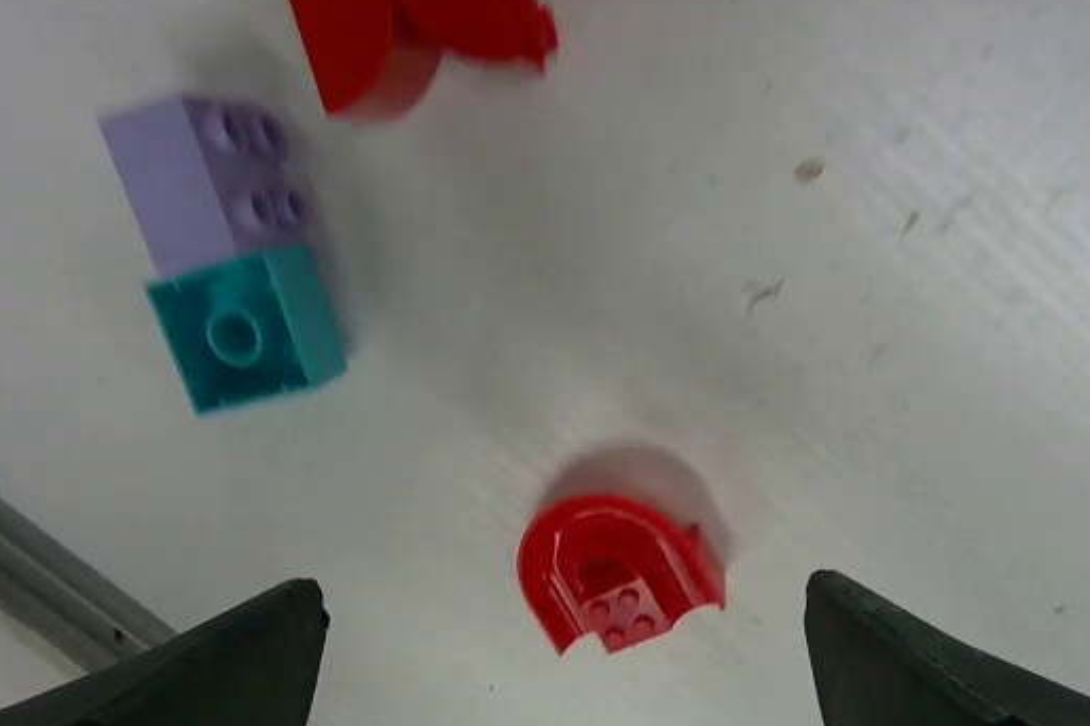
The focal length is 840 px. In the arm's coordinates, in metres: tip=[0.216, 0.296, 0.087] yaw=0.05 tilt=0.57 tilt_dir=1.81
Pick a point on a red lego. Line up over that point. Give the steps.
Red lego: at (610, 568)
Going straight down, the gripper lands at: (597, 496)
Gap right in the picture ≈ 0.003 m
Gap up in the picture ≈ -0.017 m
Picture right, in the arm's axes = (cos(yaw), sin(yaw)) = (cos(0.05), sin(0.05)) = (0.999, 0.050)
Picture up, in the arm's axes = (-sin(yaw), cos(yaw)) = (-0.050, 0.999)
Move = gap right · picture right + gap up · picture up = 0.003 · (0.999, 0.050) + (-0.017) · (-0.050, 0.999) = (0.004, -0.017) m
New position = tip + move = (0.216, 0.296) + (0.004, -0.017) = (0.220, 0.279) m
Length of the move = √(0.004² + (-0.017)²) = 0.017 m
Already lined up (within 0.02 m)? 0.017 < 0.02, so yes
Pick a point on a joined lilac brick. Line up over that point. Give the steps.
Joined lilac brick: at (200, 161)
Going straight down, the gripper lands at: (597, 496)
Gap right in the picture ≈ -0.075 m
Gap up in the picture ≈ 0.076 m
Picture right, in the arm's axes = (cos(yaw), sin(yaw)) = (cos(0.05), sin(0.05)) = (0.999, 0.050)
Picture up, in the arm's axes = (-sin(yaw), cos(yaw)) = (-0.050, 0.999)
Move = gap right · picture right + gap up · picture up = -0.075 · (0.999, 0.050) + 0.076 · (-0.050, 0.999) = (-0.079, 0.072) m
New position = tip + move = (0.216, 0.296) + (-0.079, 0.072) = (0.137, 0.368) m
Length of the move = √((-0.079)² + 0.072²) = 0.107 m
Already lined up (within 0.02 m)? 0.107 ≥ 0.02, so no
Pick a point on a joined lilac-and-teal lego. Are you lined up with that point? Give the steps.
Joined lilac-and-teal lego: at (252, 331)
Going straight down, the gripper lands at: (597, 496)
Gap right in the picture ≈ -0.077 m
Gap up in the picture ≈ 0.041 m
Picture right, in the arm's axes = (cos(yaw), sin(yaw)) = (cos(0.05), sin(0.05)) = (0.999, 0.050)
Picture up, in the arm's axes = (-sin(yaw), cos(yaw)) = (-0.050, 0.999)
Move = gap right · picture right + gap up · picture up = -0.077 · (0.999, 0.050) + 0.041 · (-0.050, 0.999) = (-0.079, 0.037) m
New position = tip + move = (0.216, 0.296) + (-0.079, 0.037) = (0.137, 0.333) m
Length of the move = √((-0.079)² + 0.037²) = 0.087 m
Lined up (within 0.02 m)? 0.087 ≥ 0.02, so no
